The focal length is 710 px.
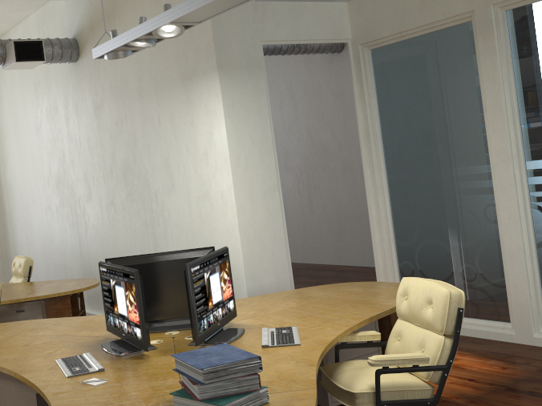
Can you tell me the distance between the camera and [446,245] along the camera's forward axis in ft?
24.2

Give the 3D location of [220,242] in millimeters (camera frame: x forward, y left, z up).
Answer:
(6976, 493, -382)

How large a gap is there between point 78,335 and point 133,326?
911 millimetres

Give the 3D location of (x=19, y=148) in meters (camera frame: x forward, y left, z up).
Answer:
(10.75, 3.93, 0.86)

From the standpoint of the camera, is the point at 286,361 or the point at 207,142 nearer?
the point at 286,361

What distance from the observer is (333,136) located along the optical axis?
12.2 metres

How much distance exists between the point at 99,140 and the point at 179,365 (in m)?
5.65

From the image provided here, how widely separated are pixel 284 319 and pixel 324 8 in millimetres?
3728

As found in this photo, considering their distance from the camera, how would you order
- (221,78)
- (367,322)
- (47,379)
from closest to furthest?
(47,379), (367,322), (221,78)

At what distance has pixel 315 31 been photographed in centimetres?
746

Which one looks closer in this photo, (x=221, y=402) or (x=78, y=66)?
(x=221, y=402)

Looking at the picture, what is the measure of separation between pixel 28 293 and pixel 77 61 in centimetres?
312

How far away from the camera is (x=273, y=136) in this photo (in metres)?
7.06

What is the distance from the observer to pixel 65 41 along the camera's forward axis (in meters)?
8.65

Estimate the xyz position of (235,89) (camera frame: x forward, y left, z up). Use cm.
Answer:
(678, 34, 107)

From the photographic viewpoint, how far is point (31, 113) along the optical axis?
10.2 m

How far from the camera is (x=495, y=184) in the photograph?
686cm

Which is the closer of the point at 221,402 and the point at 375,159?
the point at 221,402

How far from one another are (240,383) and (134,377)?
2.95ft

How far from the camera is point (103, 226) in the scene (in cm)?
882

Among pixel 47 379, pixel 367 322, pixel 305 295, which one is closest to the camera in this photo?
pixel 47 379

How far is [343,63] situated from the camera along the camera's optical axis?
38.9 ft

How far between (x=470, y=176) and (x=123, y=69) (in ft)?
12.3
